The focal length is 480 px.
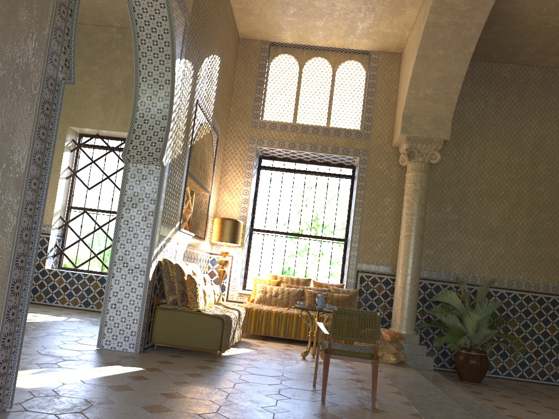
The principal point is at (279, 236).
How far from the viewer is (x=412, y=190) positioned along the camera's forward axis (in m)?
12.0

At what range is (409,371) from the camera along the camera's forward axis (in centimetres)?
944

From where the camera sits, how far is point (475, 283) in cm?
1255

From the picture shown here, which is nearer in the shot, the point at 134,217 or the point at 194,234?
the point at 134,217

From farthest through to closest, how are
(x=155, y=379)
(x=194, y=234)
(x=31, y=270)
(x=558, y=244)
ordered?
1. (x=558, y=244)
2. (x=194, y=234)
3. (x=155, y=379)
4. (x=31, y=270)

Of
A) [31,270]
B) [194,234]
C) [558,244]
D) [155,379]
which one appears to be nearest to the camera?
[31,270]

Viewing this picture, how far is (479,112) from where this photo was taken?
12967 millimetres

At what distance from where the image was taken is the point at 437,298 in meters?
11.6

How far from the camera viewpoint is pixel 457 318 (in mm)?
11608

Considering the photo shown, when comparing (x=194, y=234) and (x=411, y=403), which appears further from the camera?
(x=194, y=234)

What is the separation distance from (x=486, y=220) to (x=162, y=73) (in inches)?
355

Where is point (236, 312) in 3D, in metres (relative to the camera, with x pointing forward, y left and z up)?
(9.59, 0.86, -1.51)

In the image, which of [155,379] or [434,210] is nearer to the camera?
[155,379]

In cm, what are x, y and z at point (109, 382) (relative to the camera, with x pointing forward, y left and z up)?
(579, 203, -175)

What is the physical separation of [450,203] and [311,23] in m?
5.85

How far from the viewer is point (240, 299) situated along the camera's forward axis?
12.8m

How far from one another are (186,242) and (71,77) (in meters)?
5.71

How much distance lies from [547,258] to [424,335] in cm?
377

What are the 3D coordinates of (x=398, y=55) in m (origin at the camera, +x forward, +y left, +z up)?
(13.22, -3.26, 4.94)

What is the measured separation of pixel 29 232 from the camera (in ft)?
14.5

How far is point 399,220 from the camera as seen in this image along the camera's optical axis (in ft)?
42.0

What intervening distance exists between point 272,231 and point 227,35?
5314 millimetres

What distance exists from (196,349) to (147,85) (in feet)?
14.9
